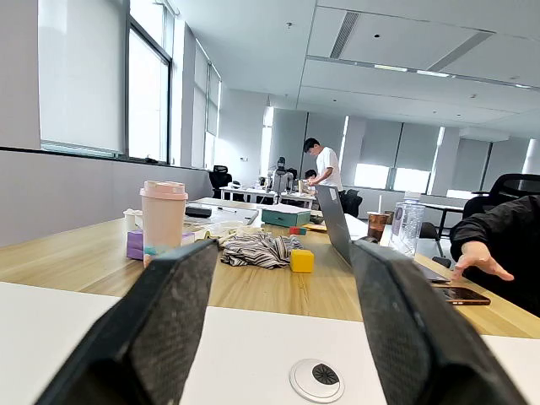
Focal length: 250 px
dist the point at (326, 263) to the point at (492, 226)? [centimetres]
53.2 cm.
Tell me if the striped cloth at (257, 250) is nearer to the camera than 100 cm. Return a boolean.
True
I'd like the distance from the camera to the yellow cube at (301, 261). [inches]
22.5 in.
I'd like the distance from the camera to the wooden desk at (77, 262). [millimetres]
493 mm.
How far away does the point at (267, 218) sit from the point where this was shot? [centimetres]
109.3 cm.
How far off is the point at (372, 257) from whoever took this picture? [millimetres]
76 mm.
